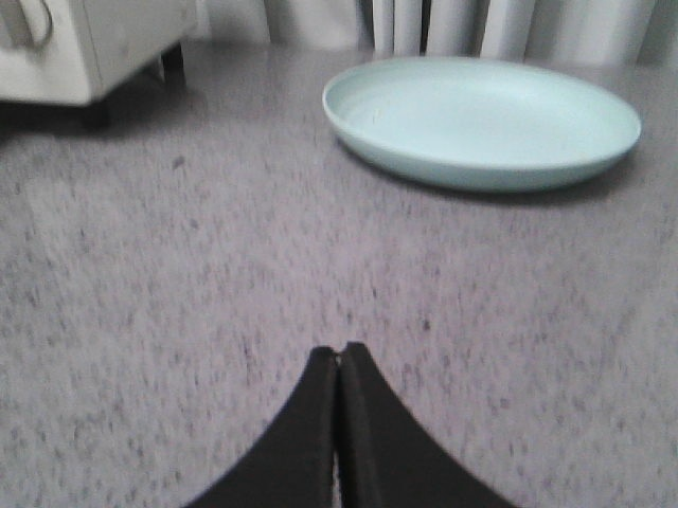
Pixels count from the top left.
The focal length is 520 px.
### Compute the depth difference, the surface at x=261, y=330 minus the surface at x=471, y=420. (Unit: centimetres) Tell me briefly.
Depth difference is 2.9 cm.

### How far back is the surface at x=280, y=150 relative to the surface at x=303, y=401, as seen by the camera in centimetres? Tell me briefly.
Depth difference is 25.0 cm.

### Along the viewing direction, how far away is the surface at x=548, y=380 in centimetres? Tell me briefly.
Depth: 18.8 cm.

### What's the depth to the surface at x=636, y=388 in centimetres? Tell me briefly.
Its depth is about 18.6 cm.

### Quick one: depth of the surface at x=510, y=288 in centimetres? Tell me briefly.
Looks like 23.0 cm.

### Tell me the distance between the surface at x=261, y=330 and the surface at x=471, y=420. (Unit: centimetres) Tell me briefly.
Close to 8.3 cm.

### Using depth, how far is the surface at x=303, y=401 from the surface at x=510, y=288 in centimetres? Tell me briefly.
Somewhere around 16.4 cm.

